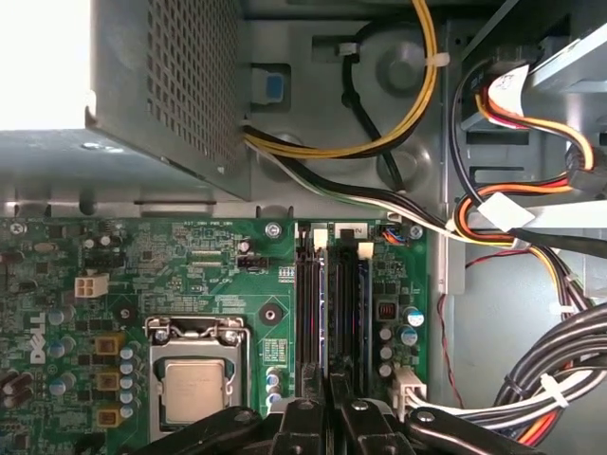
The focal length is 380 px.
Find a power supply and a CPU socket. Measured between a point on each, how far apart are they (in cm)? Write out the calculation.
Power supply: pixel (160, 96), depth ≈ 7.6 cm
CPU socket: pixel (194, 374), depth ≈ 18.7 cm
Gap in the image plane ≈ 10.2 cm
Depth gap = 18.7 − 7.6 = 11.1 cm
Distance = √(gap in the image plane² + depth gap²) = √(10.2² + 11.1²) = 15.1 cm
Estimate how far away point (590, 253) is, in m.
0.128
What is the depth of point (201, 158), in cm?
10.7
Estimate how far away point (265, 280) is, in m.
0.192
